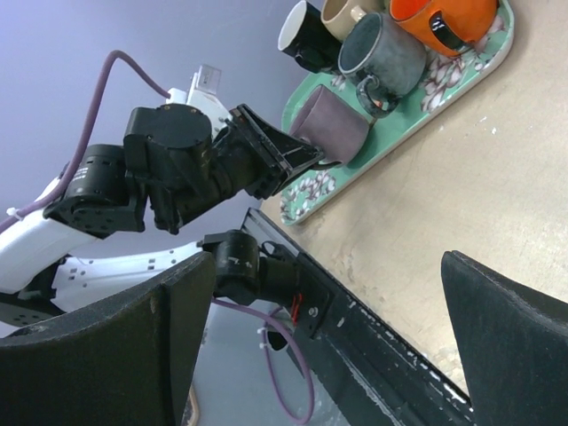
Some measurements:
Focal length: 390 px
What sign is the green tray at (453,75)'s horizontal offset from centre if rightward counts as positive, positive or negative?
positive
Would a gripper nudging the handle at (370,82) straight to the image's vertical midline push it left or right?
left
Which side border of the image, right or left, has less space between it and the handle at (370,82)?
right
